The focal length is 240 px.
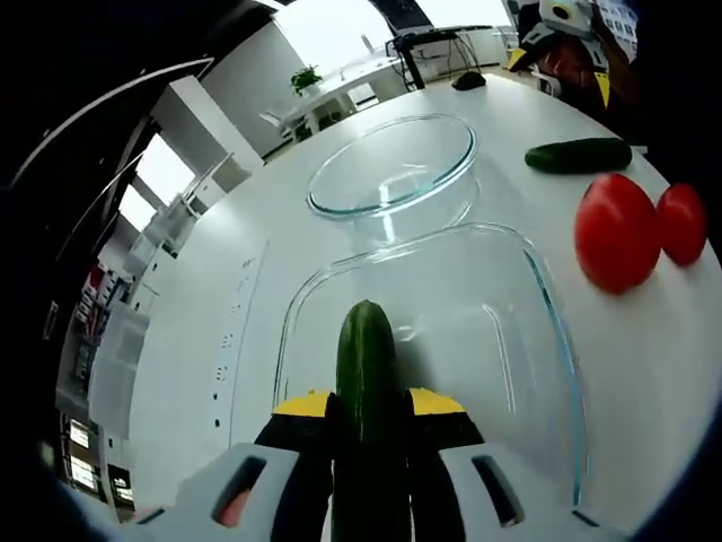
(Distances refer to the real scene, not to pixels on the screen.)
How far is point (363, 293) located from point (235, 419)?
191 mm

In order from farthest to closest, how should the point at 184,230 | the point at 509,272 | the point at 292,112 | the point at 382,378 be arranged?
the point at 184,230 → the point at 292,112 → the point at 509,272 → the point at 382,378

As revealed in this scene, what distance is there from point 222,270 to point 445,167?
397 mm

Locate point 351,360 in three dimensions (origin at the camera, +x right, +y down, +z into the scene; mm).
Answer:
(-8, 39, 104)

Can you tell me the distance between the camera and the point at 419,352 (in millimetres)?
154

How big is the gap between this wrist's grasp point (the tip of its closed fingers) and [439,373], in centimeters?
5.2

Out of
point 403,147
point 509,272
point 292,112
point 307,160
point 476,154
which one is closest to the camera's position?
point 509,272

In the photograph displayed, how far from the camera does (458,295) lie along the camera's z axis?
0.165 metres

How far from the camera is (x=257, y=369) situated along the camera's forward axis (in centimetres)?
21.0

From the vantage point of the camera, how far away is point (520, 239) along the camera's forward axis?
162 mm

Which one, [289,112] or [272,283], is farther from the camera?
[289,112]

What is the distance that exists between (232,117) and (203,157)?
1.222 metres

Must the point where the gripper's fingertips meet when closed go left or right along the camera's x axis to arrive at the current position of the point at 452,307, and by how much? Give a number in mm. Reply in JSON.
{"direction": "right", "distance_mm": 62}

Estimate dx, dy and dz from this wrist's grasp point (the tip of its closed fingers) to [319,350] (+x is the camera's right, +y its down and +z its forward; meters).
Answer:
(-0.039, 0.013, 0.067)

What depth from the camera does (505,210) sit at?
183mm

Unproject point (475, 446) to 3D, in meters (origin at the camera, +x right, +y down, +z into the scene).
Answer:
(0.034, 0.054, 0.056)

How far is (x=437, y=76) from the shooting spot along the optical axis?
2.912 m

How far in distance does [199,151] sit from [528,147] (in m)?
4.331

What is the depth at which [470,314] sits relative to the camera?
0.152m

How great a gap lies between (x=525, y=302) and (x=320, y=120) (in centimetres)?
232.4

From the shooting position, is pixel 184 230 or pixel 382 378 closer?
pixel 382 378

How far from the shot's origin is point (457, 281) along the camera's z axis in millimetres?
171

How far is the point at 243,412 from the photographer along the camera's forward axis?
18.7cm

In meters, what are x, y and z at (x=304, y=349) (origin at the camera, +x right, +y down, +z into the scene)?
(-0.057, 0.066, 0.199)

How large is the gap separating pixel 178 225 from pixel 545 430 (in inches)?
105.53

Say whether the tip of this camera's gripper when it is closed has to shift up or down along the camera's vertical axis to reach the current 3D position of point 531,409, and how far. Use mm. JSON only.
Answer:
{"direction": "down", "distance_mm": 28}

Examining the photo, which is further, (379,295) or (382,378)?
(379,295)
